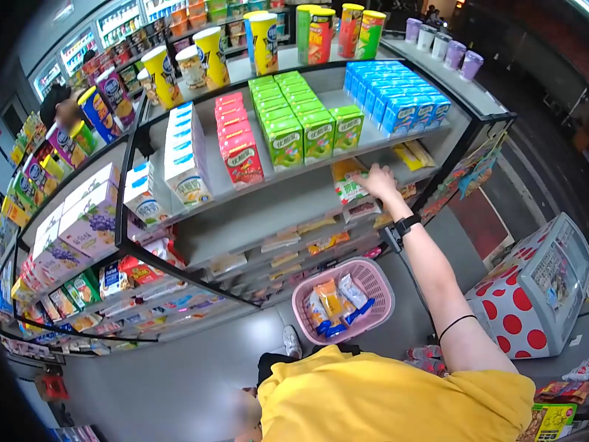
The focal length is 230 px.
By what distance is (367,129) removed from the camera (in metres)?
0.559

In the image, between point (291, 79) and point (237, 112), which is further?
point (291, 79)

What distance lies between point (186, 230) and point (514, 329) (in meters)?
1.971

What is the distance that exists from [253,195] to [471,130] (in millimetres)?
708

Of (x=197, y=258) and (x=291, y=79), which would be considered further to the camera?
(x=197, y=258)

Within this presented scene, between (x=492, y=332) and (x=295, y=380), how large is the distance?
171.3 centimetres

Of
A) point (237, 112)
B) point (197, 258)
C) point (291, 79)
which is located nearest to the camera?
point (237, 112)

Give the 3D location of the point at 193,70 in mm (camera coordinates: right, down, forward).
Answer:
(-330, -460, 539)

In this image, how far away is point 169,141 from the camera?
1.360 feet

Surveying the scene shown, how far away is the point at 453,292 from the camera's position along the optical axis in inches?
13.68

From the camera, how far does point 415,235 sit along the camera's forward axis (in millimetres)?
443

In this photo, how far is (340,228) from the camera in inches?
33.05

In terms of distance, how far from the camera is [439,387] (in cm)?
19.3

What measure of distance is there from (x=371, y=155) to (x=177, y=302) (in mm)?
927

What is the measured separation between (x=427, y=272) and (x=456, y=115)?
536mm

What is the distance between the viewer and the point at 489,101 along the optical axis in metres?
0.526

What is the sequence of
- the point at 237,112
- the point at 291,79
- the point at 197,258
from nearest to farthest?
the point at 237,112
the point at 291,79
the point at 197,258

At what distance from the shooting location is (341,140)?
45.6 cm

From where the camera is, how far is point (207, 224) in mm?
628

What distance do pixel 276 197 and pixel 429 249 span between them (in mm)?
446

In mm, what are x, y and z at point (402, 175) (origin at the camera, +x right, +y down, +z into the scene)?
(354, -152, 678)

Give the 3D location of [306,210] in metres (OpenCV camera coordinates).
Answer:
(0.037, -0.033, 0.699)
